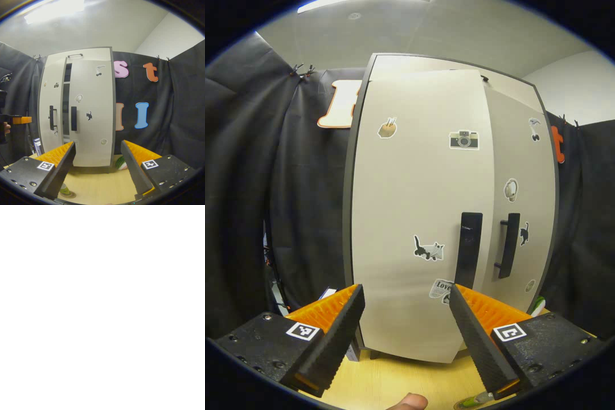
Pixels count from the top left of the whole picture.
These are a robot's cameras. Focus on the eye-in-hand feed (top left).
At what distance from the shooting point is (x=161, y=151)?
91.5cm

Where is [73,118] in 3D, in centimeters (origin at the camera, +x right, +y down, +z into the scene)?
(-15.4, 9.9, 46.9)

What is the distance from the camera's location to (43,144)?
0.493 metres

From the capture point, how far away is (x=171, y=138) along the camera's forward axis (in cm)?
83.5

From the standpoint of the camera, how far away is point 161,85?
3.110 feet

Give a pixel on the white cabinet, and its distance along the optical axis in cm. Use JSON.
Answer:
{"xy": [91, 153], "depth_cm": 49.3}

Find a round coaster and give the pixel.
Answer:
(70, 195)

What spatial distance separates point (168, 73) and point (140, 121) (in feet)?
2.758

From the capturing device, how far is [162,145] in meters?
0.920

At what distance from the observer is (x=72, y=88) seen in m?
0.519

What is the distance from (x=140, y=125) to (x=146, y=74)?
67.3 cm

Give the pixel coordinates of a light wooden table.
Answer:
(96, 191)

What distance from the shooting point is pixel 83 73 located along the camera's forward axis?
530mm

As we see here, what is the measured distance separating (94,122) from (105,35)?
2.121m

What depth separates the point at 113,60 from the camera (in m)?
0.954

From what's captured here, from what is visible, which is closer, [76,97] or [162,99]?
[76,97]

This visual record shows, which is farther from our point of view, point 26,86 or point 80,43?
point 80,43

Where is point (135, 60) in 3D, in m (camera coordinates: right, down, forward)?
(0.419, -0.595, 0.963)

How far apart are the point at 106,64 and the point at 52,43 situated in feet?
6.724

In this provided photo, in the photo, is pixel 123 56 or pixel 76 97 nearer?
pixel 76 97
